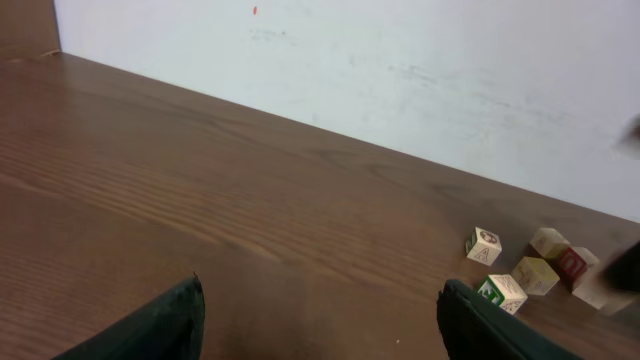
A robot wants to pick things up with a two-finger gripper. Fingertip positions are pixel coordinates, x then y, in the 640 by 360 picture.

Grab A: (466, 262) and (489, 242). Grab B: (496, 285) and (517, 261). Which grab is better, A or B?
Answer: A

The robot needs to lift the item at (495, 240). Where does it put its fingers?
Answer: [[458, 243], [498, 258]]

